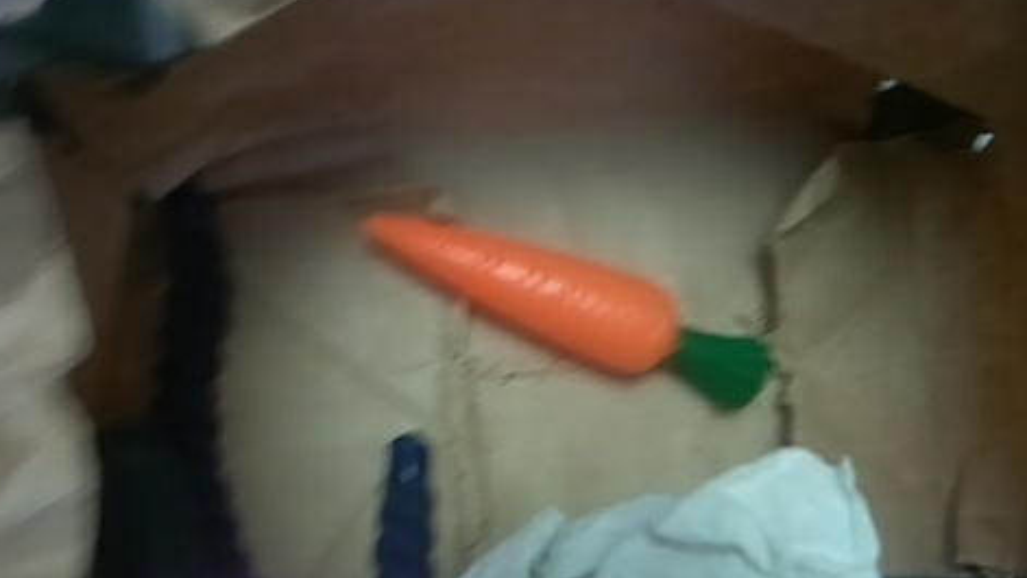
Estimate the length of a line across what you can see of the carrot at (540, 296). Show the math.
Real span ≈ 13.1 cm
Edge pixels: (371, 240), (768, 372)
Apparent span = √((768 - 371)² + (372 - 240)²) = 418 px
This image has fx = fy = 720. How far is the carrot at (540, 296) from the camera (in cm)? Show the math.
Distance from the camera = focal length × real span / apparent span = 720 × 13.1 / 418 = 22.6 cm
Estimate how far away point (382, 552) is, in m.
0.219
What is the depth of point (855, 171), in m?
0.244
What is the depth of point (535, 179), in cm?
24.0
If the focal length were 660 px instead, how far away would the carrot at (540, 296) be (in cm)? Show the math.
Distance from the camera = focal length × real span / apparent span = 660 × 13.1 / 418 = 20.7 cm
